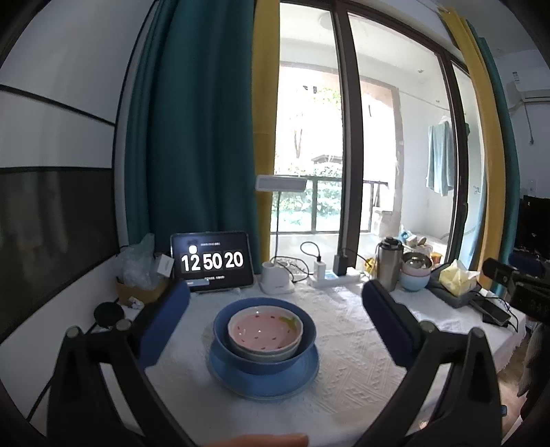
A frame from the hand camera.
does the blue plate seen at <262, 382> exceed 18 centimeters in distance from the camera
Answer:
yes
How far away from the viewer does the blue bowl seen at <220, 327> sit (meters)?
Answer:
Approximately 0.305 meters.
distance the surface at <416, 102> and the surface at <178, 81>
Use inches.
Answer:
114.0 inches or so.
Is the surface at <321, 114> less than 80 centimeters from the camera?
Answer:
no
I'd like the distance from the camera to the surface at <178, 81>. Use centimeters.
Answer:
About 50.2 centimeters from the camera.
